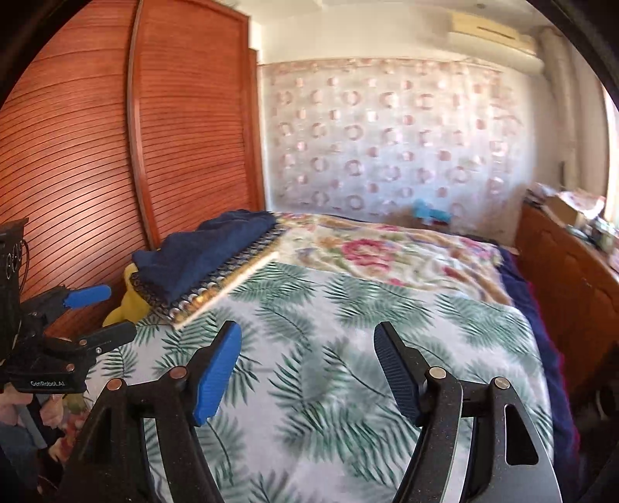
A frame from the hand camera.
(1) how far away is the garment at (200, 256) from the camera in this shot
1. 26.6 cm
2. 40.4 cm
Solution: 2.
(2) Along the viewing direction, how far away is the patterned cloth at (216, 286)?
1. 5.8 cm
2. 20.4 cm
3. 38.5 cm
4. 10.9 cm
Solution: 3.
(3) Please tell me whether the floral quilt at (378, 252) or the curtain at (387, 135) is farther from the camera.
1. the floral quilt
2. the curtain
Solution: 2.
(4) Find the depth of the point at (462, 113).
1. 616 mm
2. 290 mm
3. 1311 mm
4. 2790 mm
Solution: 3.
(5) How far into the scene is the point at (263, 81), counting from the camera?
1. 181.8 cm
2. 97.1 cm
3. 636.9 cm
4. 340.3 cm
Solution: 1.
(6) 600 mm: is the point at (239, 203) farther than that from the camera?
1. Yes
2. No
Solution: 1.
